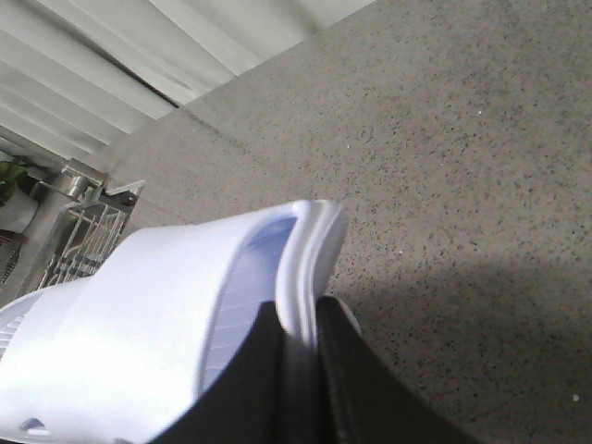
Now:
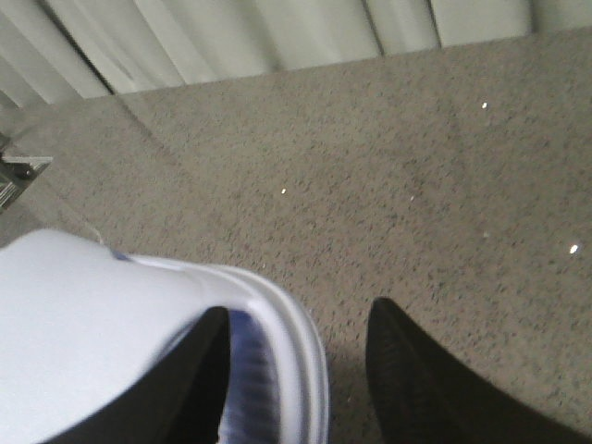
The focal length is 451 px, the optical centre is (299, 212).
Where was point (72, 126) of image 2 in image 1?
[153, 147]
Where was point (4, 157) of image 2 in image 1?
[107, 191]
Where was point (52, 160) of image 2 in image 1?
[145, 182]
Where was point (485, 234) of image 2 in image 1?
[568, 125]
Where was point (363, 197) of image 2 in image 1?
[428, 127]
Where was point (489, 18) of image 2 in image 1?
out of view
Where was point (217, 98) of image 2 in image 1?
[267, 79]
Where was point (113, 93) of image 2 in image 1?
[178, 107]
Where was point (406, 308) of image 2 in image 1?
[499, 223]
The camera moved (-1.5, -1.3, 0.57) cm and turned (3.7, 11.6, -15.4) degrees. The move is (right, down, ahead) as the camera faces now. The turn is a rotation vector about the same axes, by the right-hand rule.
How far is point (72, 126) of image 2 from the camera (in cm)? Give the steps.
Same point in image 1: (153, 147)
Lens distortion: small
Without the rotation = (153, 147) rotated by (-3.7, -11.6, 15.4) degrees = (68, 120)
Shift in y = 120 - 126 = -6 px, too small to triangulate
Depth: about 88.9 cm
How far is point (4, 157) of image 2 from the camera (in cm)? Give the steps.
Same point in image 1: (107, 191)
Lens distortion: small
Without the rotation = (107, 191) rotated by (-3.7, -11.6, 15.4) degrees = (0, 150)
Shift in y = 150 - 157 = -7 px, too small to triangulate
Depth: about 94.1 cm
